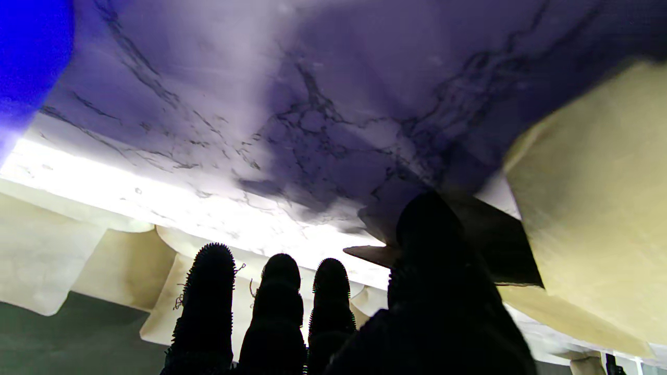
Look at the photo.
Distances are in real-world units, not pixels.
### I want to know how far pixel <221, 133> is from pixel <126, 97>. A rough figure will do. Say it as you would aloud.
Four centimetres.

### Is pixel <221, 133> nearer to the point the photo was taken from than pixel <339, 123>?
No.

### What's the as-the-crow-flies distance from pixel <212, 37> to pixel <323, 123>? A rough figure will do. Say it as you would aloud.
Four centimetres.

